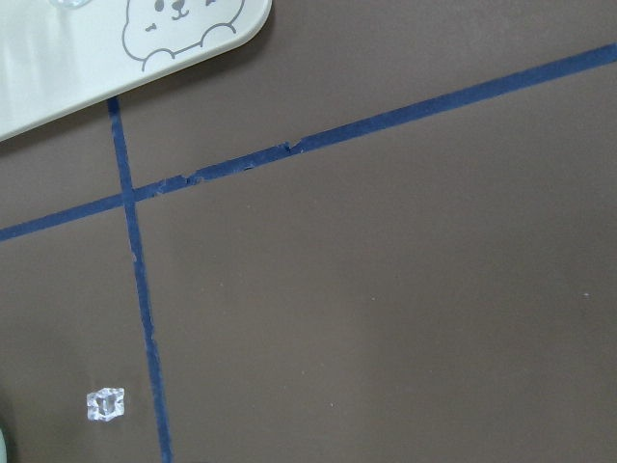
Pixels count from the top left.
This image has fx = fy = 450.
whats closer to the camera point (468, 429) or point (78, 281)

point (468, 429)

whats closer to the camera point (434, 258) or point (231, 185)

point (434, 258)

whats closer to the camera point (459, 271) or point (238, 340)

point (459, 271)

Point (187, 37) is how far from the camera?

32.0 cm

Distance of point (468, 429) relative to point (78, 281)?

29.2 cm

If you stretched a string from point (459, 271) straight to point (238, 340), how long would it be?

15.0 cm

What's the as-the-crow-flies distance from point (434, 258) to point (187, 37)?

23.1 cm

